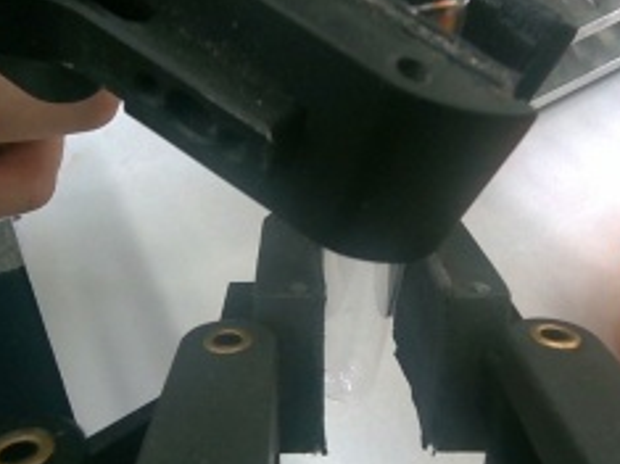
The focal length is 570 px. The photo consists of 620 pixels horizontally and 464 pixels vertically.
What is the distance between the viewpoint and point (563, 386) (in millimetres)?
65

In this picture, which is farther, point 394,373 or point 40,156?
point 394,373

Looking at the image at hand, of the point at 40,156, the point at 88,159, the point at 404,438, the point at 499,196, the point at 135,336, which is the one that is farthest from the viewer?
the point at 88,159

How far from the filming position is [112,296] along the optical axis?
237 millimetres

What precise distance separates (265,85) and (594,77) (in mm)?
262

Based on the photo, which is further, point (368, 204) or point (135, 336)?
point (135, 336)

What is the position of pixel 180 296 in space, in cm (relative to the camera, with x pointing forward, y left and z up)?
(23.3, 5.3, -2.7)

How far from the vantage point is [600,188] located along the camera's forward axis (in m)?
0.246

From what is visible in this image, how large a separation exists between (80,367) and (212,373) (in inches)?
6.80

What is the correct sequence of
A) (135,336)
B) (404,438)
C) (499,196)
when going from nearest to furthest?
(404,438) → (135,336) → (499,196)

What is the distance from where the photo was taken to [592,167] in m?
0.255

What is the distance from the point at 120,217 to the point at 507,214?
17.3 centimetres

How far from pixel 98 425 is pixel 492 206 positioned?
179 mm

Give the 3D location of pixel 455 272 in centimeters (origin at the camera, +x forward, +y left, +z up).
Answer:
(8.3, -2.1, -0.6)

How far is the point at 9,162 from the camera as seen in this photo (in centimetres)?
14.5

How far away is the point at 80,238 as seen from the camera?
0.259 meters

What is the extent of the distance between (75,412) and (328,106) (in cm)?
18.5

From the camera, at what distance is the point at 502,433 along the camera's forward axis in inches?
2.99

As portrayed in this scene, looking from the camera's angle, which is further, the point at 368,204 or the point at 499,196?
the point at 499,196

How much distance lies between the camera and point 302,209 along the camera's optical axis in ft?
0.242

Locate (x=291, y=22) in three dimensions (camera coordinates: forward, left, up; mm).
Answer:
(64, 2, 23)

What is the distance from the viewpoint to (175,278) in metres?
0.239
